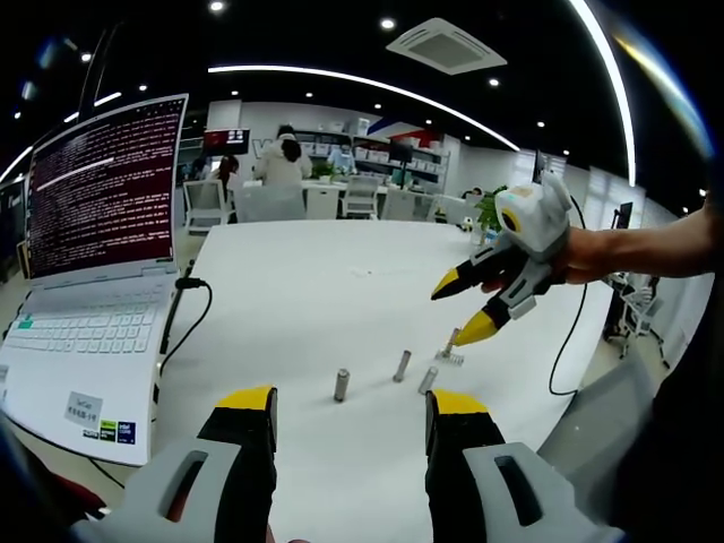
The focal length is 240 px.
the depth at the surface at [261, 281]? Answer in centimeters. Number only.
56.1
dist the surface at [284, 272] to the surface at [225, 334]? Answer in centimeters. Number only.
27.3
Estimate depth: the surface at [502, 301]. Answer in centimeters. Number only.
21.1
how far is it the surface at [485, 155] to the surface at [511, 343]
Answer in centimeters. Number only.
735.4
Tell me the distance from the camera to the surface at [225, 334]. Answer in centimeters. Number only.
37.7
